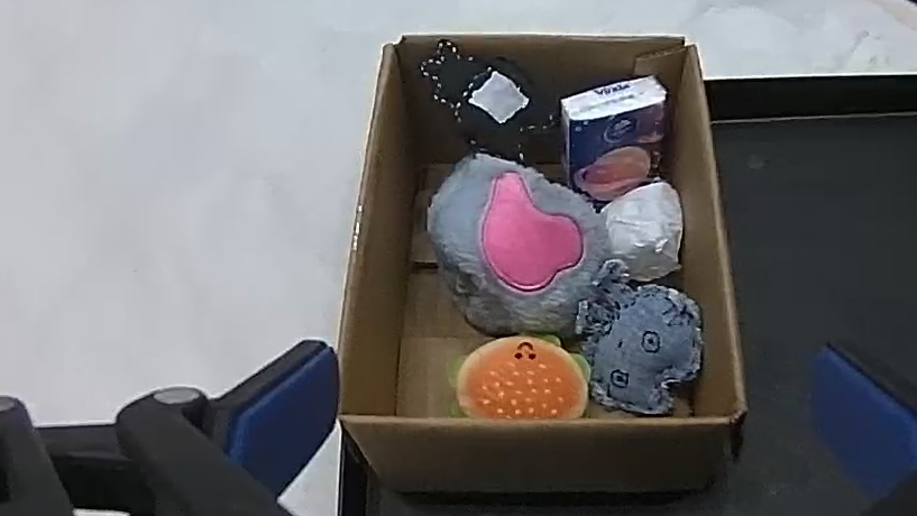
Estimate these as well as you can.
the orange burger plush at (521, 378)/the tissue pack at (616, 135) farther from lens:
tissue pack
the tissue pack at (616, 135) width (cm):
5.1
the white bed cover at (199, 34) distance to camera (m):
0.568
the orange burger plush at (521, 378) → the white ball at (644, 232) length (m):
0.093
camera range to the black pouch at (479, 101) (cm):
38.2
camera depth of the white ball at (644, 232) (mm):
395
